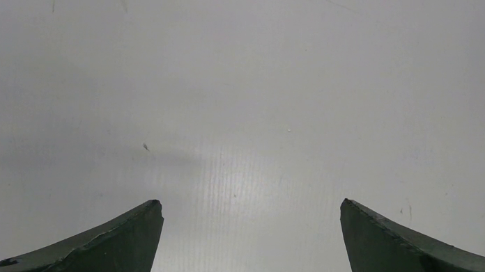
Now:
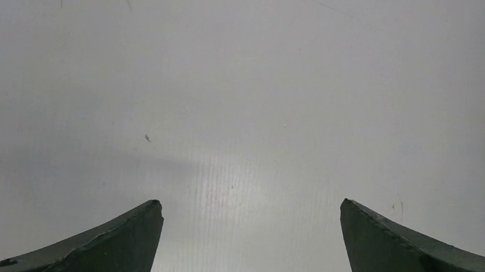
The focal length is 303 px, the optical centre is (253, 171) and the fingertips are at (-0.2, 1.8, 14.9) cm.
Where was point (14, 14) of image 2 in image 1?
[5, 15]
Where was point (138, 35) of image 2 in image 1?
[136, 36]
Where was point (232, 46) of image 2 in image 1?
[236, 46]
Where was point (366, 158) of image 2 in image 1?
[374, 161]
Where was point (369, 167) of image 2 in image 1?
[377, 169]
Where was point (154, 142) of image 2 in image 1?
[154, 144]
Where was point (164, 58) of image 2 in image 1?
[164, 60]
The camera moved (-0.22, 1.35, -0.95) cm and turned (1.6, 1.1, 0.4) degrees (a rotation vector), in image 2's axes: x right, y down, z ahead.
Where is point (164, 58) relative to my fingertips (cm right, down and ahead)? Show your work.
Same point in image 1: (164, 60)
Lens distortion: small
Corrected for the turn = (164, 60) rotated by (-1.6, -1.1, -0.4) degrees = (158, 70)
Shift in y = 70 - 58 = 12 px
Pixels from centre = 70 - 171 = -101 px
Depth = (focal length * move down - pixels from centre * move ahead) / shift = (303 * 1.35 - (-101) * (-0.95)) / 12 = (409.05 - 95.95) / 12 = 313.1 / 12 = 26.1 cm
Right of the camera = (x - centre x) * depth / focal length = (164 - 253) * 26.1 / 303 = -7.7 cm
Down from the camera = (y - centre y) * depth / focal length = (58 - 171) * 26.1 / 303 = -9.7 cm
Offset = (right, down, depth) - fingertips = (-7.7, -9.7, 26.1) - (-0.2, 1.8, 14.9) = (-7.5, -11.5, 11.2) cm
Between the fingers? no
